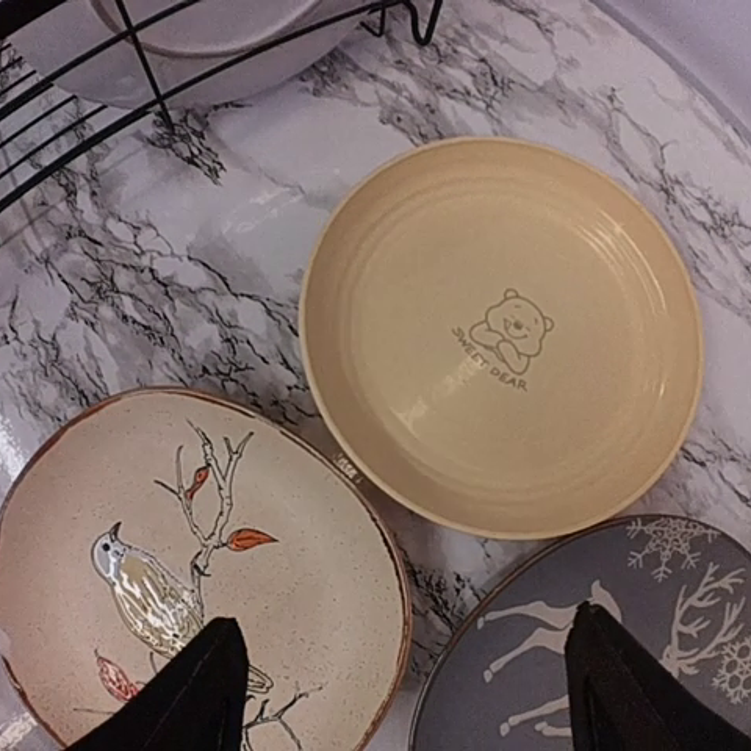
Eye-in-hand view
Laterally, the pale yellow plate located at x=504, y=344 lies away from the gripper tips by 5 cm right.
Horizontally, the rack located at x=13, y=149 is offset from the gripper to the left.
In the gripper's forward direction, the gap from the tips to the rack measures 25 cm.
In this camera frame, the fingers aim at the rack once they move up.
